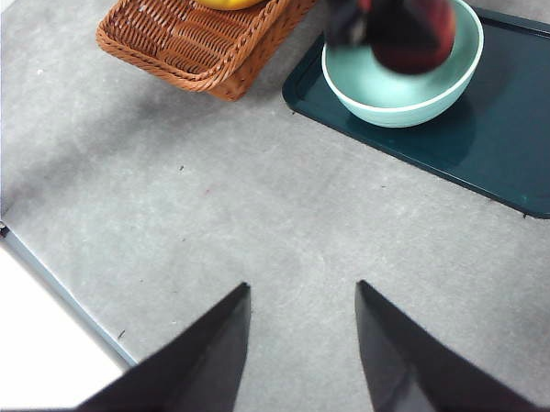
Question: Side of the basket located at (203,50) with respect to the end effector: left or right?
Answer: Left.

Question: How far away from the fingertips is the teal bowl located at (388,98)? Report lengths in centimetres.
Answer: 27.4 centimetres.

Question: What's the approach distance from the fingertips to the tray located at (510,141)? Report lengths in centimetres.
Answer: 20.8 centimetres.

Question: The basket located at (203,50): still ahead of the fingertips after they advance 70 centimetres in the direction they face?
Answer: No.

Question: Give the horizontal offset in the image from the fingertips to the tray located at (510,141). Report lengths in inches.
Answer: 6.3 inches to the right.

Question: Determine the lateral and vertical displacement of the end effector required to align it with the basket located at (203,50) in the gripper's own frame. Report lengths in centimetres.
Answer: 10.8 centimetres to the left, 5.7 centimetres up.

